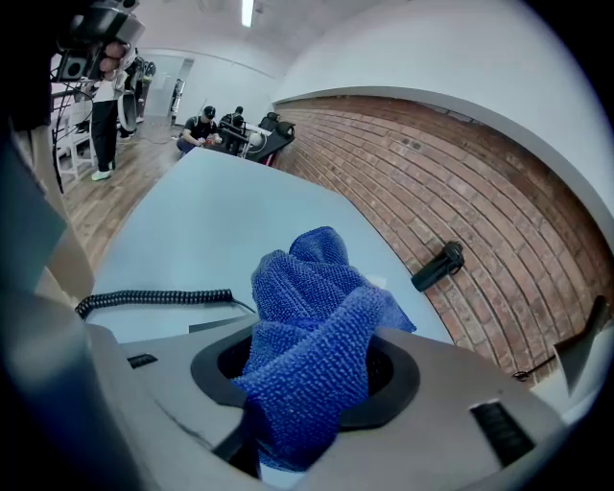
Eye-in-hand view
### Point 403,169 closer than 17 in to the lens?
No

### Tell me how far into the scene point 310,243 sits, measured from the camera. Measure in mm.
Approx. 106 mm

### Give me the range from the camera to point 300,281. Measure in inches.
Approx. 3 in

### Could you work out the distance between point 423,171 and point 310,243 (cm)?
Approx. 70 cm

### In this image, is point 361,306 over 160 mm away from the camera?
No

